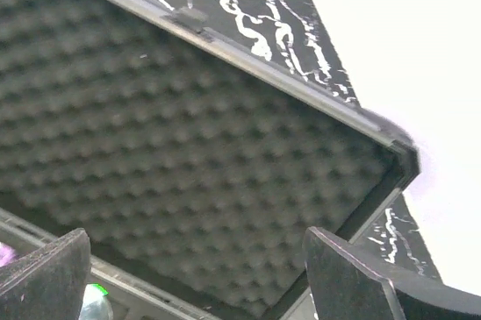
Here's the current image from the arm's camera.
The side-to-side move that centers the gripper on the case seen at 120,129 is 59 mm left.
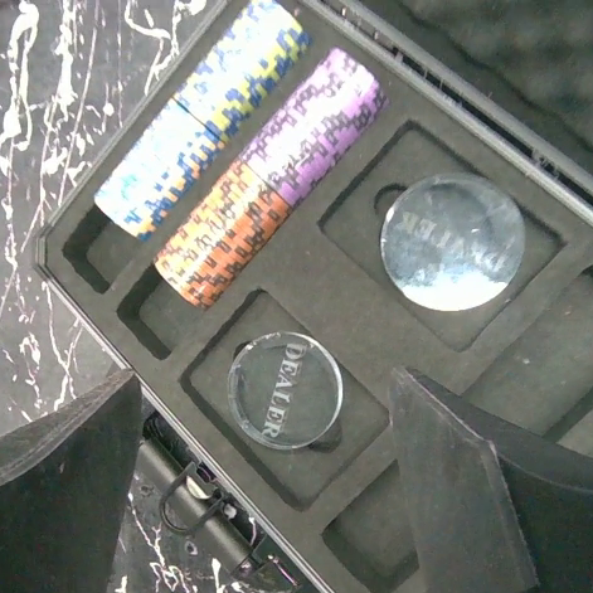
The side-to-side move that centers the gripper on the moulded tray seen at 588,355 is 146 mm right.
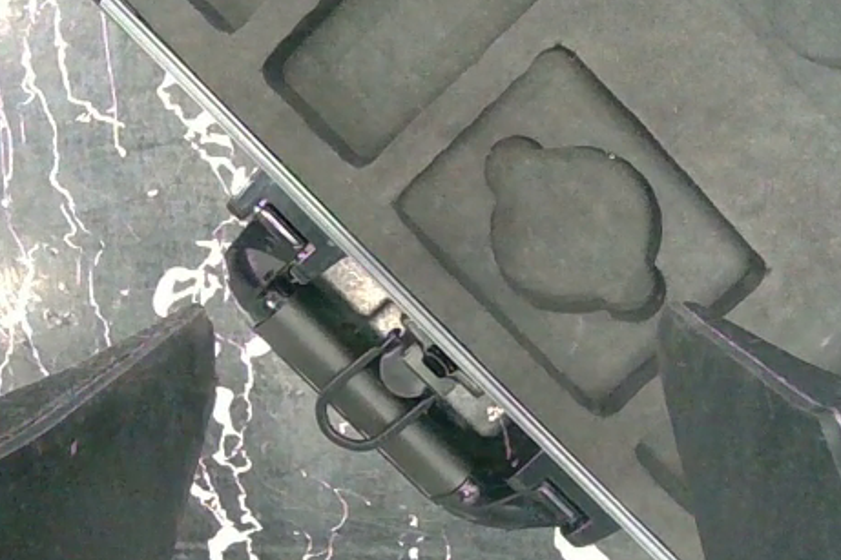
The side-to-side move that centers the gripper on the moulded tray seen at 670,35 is 64 mm right.
